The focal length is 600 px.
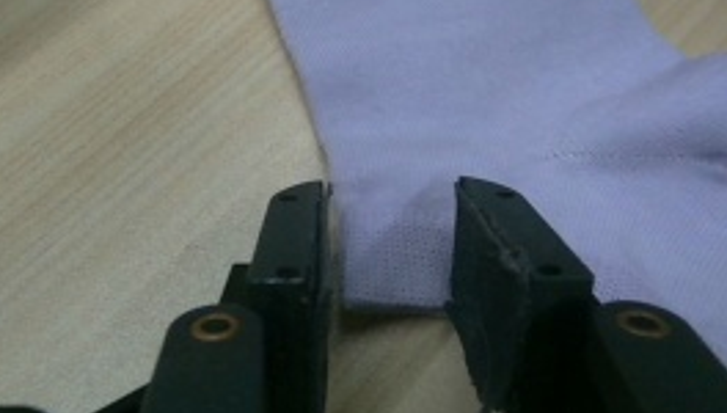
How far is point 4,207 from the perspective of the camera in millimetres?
113

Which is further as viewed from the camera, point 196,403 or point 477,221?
point 477,221

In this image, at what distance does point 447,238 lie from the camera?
0.100 m

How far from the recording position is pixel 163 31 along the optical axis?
0.425 feet

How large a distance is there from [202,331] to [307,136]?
6.3 cm

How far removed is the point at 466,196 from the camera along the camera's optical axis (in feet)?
0.298

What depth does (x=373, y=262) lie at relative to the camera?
0.320 feet

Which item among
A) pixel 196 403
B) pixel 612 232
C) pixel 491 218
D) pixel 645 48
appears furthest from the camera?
pixel 645 48

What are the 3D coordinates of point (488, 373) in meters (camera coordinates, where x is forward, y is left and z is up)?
(0.081, -0.017, -0.022)

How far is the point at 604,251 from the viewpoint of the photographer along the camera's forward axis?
103 mm

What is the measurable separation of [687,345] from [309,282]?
0.138ft

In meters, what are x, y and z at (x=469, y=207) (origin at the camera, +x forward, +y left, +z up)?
(0.089, -0.016, 0.000)

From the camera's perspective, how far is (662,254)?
10.3cm

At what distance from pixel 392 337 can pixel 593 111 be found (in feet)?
0.187

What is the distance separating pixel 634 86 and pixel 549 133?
2.3 cm

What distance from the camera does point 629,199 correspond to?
0.355 feet

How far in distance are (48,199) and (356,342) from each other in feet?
0.215

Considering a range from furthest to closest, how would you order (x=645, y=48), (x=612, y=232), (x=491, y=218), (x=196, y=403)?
(x=645, y=48) > (x=612, y=232) > (x=491, y=218) > (x=196, y=403)

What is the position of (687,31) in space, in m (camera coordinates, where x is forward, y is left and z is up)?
(0.141, -0.076, 0.041)

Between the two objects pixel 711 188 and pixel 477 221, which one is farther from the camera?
pixel 711 188

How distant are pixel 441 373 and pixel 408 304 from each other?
1.9 centimetres

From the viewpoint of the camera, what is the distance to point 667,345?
0.212ft

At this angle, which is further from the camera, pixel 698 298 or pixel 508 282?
pixel 698 298
